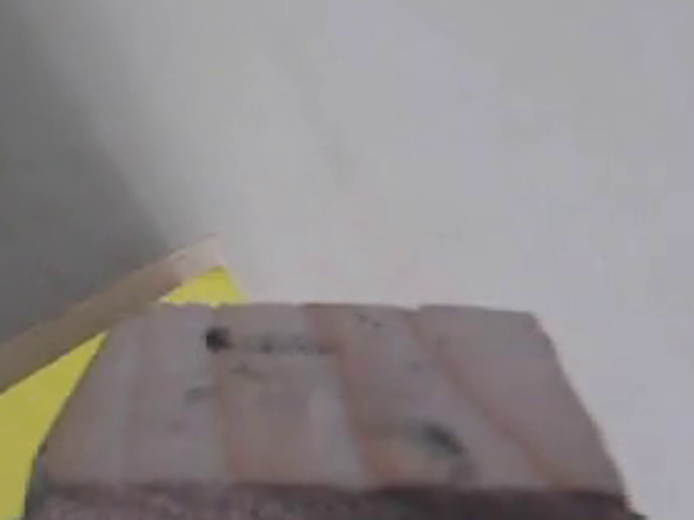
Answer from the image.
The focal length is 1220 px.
Input: Which lies at the greater depth: the spot at (376, 220) or the spot at (384, 404)?
Output: The spot at (376, 220), by depth.
Input: The spot at (165, 75) and the spot at (135, 379): which is further from the camera?
Output: The spot at (165, 75), it's more distant.
Input: i need the depth for the spot at (222, 43)
Output: About 370 mm.
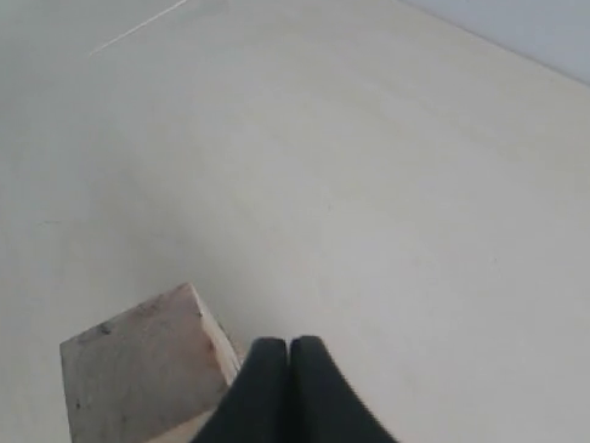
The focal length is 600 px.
Input: Which lies at the greater depth: the spot at (50, 404) or the spot at (504, 89)?
Output: The spot at (504, 89), by depth.
Input: The spot at (57, 304) and the spot at (464, 420): which is further from the camera?
Output: The spot at (57, 304), it's more distant.
Input: i need the depth for the spot at (569, 203)
Output: About 421 mm.
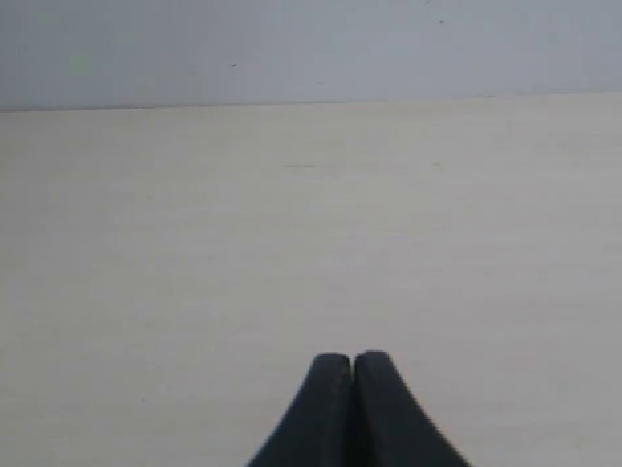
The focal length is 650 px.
Input: Which lies at the greater depth: the spot at (357, 161) or the spot at (460, 279)?
Output: The spot at (357, 161), by depth.
Input: The spot at (4, 370) and the spot at (122, 109): which is further from the camera?
Output: The spot at (122, 109), it's more distant.
Input: i need the depth for the spot at (409, 349)
Output: About 376 mm.
